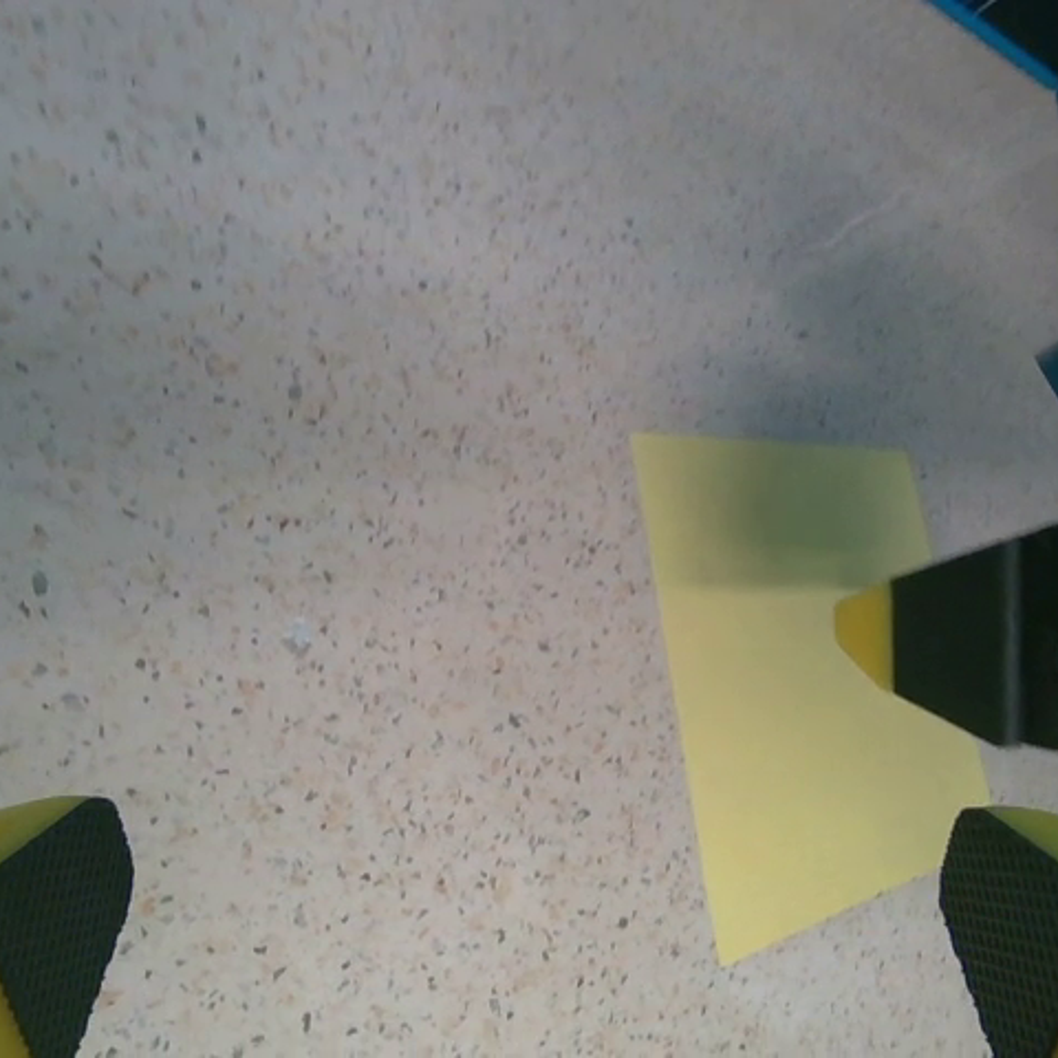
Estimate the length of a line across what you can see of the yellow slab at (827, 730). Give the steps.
True span ≈ 18.9 cm
Edges: (780, 445), (857, 904)
Apparent span = sqrt((857 - 780)^2 + (904 - 445)^2) = 465 px
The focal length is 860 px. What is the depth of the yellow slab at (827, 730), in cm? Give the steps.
Distance = focal length * true span / apparent span = 860 * 18.9 / 465 = 35.0 cm
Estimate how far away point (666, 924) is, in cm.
28.1
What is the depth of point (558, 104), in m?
0.34
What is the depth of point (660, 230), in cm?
36.1
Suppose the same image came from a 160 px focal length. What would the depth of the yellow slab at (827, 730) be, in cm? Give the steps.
Distance = focal length * true span / apparent span = 160 * 18.9 / 465 = 6.5 cm
